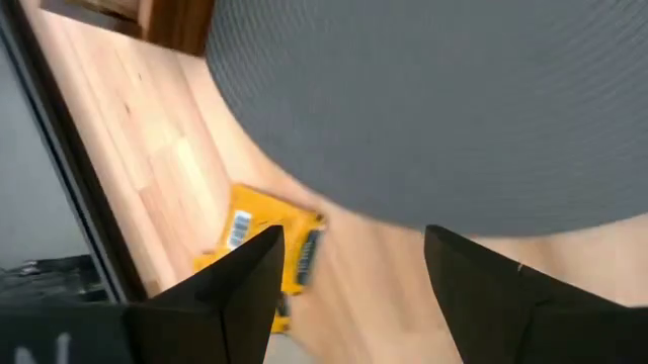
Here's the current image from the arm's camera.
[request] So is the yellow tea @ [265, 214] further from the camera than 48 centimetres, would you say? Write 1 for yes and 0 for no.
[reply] 0
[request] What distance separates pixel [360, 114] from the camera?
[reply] Somewhere near 20.8 centimetres.
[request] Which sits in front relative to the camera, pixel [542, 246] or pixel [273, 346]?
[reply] Pixel [542, 246] is in front.
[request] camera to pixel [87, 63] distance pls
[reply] Roughly 28.2 centimetres.
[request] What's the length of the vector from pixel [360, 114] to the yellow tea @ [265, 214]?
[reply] Just about 9.8 centimetres.
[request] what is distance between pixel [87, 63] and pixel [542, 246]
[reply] It comes to 37.2 centimetres.
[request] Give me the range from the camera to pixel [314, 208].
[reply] I'd estimate 23.0 centimetres.
